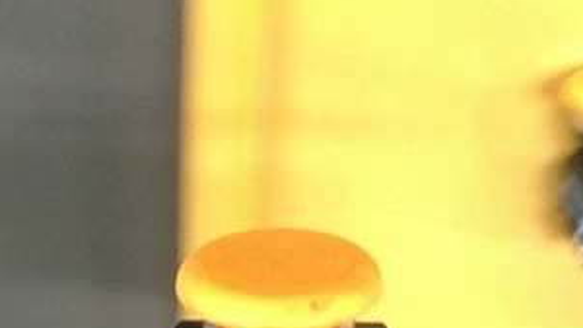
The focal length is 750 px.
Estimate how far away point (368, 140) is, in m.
0.325
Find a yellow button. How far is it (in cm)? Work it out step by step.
Pixel: (276, 288)
Opposite edges: (177, 289), (379, 289)
Size in pixels = 379 - 177 = 202 px
Real size ≈ 3.7 cm
Distance = focal length · real size / size in pixels = 750 · 3.7 / 202 = 13.7 cm
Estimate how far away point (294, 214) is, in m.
0.338
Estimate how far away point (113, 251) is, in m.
0.351
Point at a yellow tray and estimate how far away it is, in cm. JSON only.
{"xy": [389, 22], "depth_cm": 30.8}
